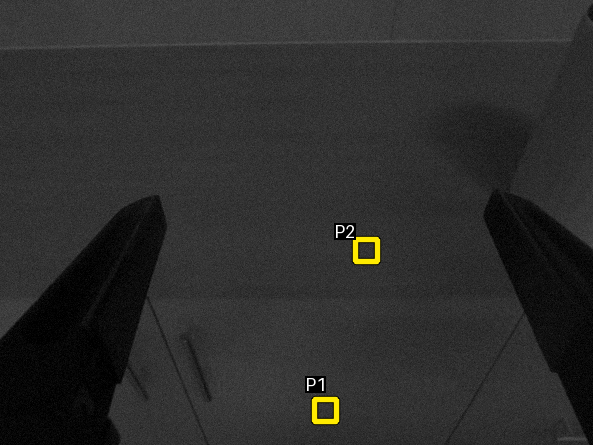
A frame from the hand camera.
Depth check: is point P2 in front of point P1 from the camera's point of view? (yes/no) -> yes
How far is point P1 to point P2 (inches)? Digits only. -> 12.5
